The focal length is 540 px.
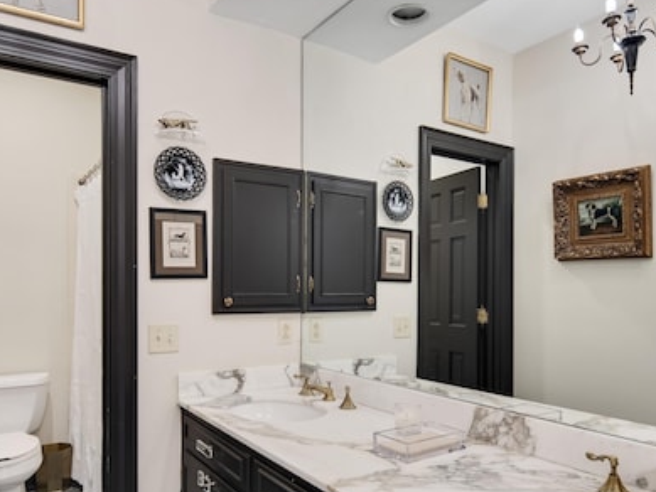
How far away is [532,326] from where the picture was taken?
1.54 meters

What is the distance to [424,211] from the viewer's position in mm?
2006

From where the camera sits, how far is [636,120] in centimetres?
129

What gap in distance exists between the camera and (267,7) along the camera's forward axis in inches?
95.6

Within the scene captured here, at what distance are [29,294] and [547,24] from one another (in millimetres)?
3297

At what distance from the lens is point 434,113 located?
6.50ft

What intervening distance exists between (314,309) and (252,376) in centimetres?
43

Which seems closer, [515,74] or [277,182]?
[515,74]

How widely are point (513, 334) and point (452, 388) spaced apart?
0.33m

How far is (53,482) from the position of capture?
324 cm

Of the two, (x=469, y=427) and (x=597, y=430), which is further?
(x=469, y=427)

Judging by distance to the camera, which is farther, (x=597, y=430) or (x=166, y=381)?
(x=166, y=381)

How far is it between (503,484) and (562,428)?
10.6 inches

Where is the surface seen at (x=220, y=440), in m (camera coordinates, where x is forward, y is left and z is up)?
(1.91, 0.39, -0.71)

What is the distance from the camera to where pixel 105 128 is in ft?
7.29

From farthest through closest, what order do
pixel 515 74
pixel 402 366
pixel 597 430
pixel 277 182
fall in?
pixel 277 182
pixel 402 366
pixel 515 74
pixel 597 430

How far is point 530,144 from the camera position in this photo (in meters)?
1.54

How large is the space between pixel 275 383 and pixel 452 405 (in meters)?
1.03

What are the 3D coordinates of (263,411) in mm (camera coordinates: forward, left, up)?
(2229, 269, -703)

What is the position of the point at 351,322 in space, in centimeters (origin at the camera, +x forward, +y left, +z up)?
(241, -11, -35)

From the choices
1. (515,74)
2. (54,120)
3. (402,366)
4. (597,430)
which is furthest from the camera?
(54,120)

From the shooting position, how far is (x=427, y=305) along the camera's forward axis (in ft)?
6.40

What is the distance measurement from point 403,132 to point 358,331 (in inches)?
34.2
